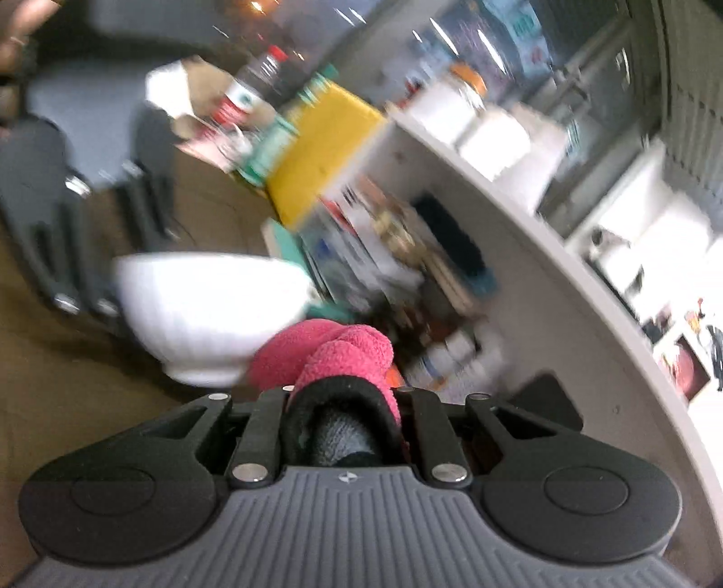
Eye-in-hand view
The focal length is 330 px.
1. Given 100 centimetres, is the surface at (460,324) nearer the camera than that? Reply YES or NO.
YES
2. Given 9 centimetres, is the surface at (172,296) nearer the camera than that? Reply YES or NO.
NO
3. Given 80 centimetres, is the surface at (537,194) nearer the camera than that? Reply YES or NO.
YES
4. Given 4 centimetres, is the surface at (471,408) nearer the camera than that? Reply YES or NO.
NO
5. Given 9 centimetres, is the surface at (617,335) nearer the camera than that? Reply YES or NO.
NO
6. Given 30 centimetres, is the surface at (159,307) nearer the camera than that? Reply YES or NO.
YES
